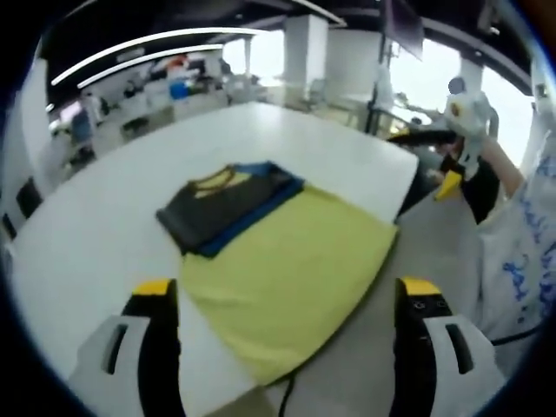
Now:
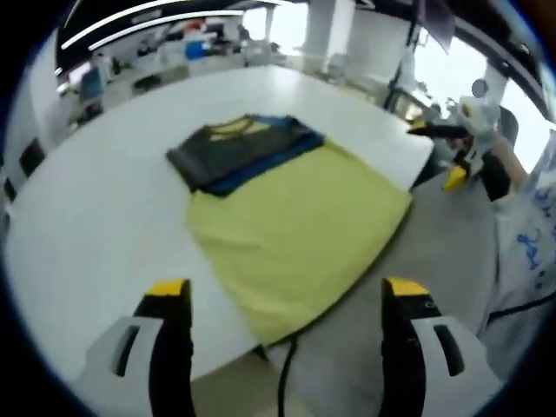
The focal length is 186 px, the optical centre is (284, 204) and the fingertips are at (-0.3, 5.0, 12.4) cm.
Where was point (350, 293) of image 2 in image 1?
[338, 334]
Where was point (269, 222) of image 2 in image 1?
[256, 279]
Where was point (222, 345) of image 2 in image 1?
[225, 387]
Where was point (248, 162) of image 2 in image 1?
[231, 220]
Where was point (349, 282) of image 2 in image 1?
[336, 324]
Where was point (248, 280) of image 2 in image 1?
[243, 332]
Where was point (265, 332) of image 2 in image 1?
[261, 375]
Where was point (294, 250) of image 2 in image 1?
[281, 302]
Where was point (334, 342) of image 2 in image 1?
[326, 379]
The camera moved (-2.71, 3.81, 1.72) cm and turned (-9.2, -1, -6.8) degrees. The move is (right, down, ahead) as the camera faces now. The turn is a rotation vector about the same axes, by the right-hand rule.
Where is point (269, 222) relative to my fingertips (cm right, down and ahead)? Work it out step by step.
Match in image 1: (256, 279)
Lens distortion: too large to triangulate
Depth by eye ≈ 25.8 cm
Right of the camera = (x - centre x) × depth / focal length = (269 - 284) × 25.8 / 186 = -2.1 cm
Down from the camera = (y - centre y) × depth / focal length = (222 - 204) × 25.8 / 186 = 2.5 cm
Offset = (right, down, depth) - fingertips = (-2.1, 2.5, 25.8) - (-0.3, 5.0, 12.4) = (-1.8, -2.5, 13.4) cm
If I closed now, would that point be between the fingertips? no
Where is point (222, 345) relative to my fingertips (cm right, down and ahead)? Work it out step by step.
Match in image 1: (225, 387)
Lens distortion: too large to triangulate
Depth by eye ≈ 14.9 cm
Right of the camera ≈ -6.7 cm
Down from the camera ≈ 15.3 cm
Offset = (right, down, depth) - fingertips = (-6.7, 15.3, 14.9) - (-0.3, 5.0, 12.4) = (-6.4, 10.3, 2.5) cm
If I closed now, would that point be between the fingertips? no
